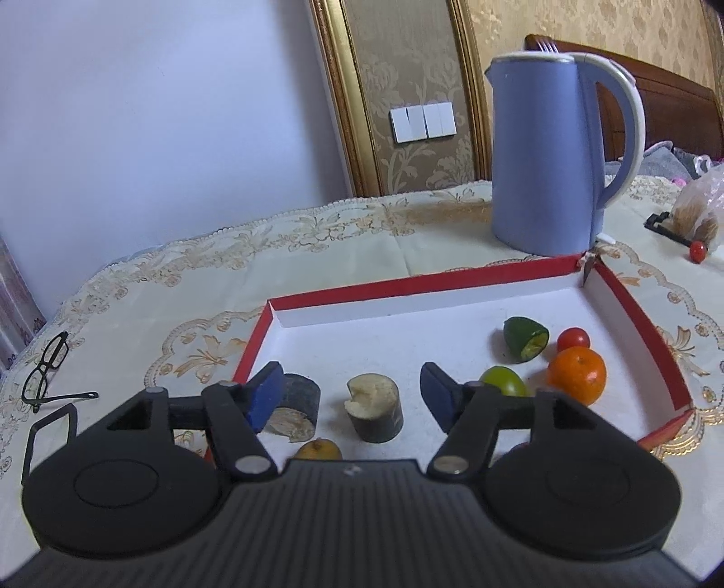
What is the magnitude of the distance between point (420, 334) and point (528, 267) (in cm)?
12.0

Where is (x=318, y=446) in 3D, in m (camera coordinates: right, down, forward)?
(-0.020, 0.096, 0.185)

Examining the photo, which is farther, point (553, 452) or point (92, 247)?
point (92, 247)

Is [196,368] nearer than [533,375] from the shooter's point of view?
No

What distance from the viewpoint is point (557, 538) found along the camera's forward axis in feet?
0.114

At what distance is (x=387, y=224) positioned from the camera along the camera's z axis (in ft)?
1.640

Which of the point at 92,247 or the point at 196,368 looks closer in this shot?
the point at 196,368

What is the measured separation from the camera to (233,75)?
717mm

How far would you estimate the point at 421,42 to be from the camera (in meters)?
0.682

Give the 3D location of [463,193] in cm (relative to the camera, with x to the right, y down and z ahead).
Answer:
(19.5, -16.3, 55.5)

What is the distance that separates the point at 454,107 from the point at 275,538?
0.942 metres

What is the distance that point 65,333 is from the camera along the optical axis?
14.37 inches

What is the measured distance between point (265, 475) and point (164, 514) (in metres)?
0.023

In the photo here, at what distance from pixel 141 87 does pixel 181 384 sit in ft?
2.761

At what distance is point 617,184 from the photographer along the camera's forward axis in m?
0.269

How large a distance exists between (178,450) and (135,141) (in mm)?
978

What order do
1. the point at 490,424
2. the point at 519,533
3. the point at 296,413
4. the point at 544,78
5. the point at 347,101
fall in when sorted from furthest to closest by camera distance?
the point at 347,101
the point at 544,78
the point at 296,413
the point at 490,424
the point at 519,533

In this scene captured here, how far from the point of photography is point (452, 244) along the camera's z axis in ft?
1.352

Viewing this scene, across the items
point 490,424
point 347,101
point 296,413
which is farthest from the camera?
point 347,101

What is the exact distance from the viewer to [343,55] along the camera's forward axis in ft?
2.164

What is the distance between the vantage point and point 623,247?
0.324 m

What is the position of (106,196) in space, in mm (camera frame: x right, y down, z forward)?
(-724, -264, 774)

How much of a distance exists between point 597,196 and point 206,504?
41.9cm
